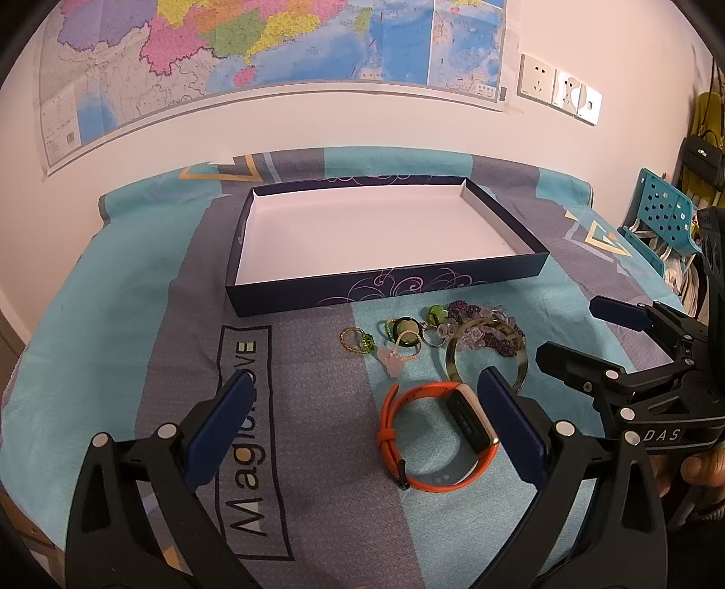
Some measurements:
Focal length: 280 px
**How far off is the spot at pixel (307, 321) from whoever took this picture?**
Its depth is about 20.3 cm.

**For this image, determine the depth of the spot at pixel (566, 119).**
37.9 cm from the camera.

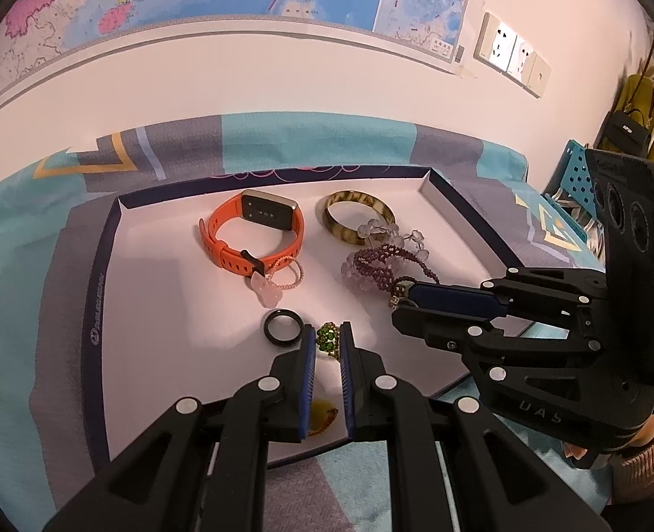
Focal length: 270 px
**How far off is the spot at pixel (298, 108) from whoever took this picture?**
Its depth is about 26.6 cm.

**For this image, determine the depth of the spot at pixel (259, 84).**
22.9 cm from the camera.

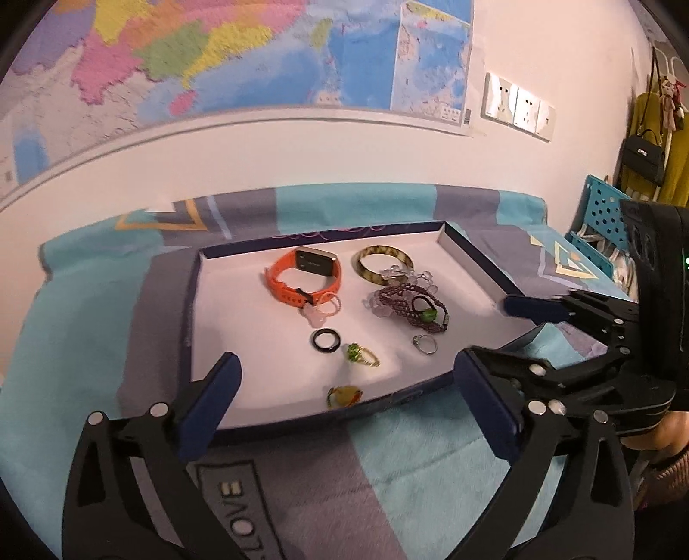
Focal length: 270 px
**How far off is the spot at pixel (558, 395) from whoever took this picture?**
Its depth is about 8.0 cm.

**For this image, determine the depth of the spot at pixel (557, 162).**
46.4 cm from the camera.

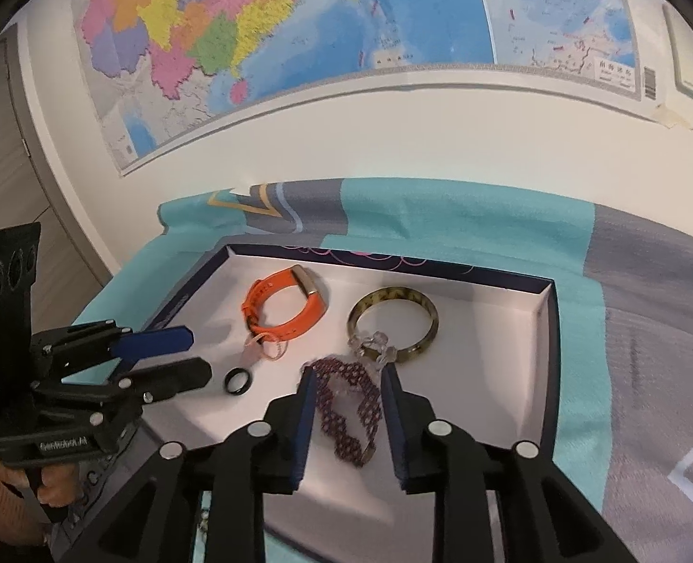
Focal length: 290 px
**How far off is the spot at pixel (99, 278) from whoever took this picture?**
Its depth is about 103.5 cm.

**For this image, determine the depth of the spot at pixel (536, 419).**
11.6 cm from the camera.

